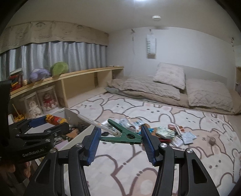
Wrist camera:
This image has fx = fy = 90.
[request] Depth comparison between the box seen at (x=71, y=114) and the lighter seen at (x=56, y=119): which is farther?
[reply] Of the box seen at (x=71, y=114) and the lighter seen at (x=56, y=119), the more remote from the camera is the box.
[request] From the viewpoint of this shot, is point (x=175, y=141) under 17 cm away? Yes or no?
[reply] no
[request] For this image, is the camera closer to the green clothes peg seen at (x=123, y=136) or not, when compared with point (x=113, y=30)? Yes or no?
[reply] yes
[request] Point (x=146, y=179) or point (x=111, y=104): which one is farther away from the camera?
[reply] For point (x=146, y=179) versus point (x=111, y=104), the deeper object is point (x=111, y=104).
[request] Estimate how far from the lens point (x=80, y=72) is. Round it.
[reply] The camera depth at point (x=80, y=72) is 73 cm.
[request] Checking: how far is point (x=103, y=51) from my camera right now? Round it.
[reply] Seen from the camera, point (x=103, y=51) lies at a depth of 136 cm.
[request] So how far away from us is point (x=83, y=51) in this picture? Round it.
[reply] The z-distance from the camera to point (x=83, y=51) is 103 cm.
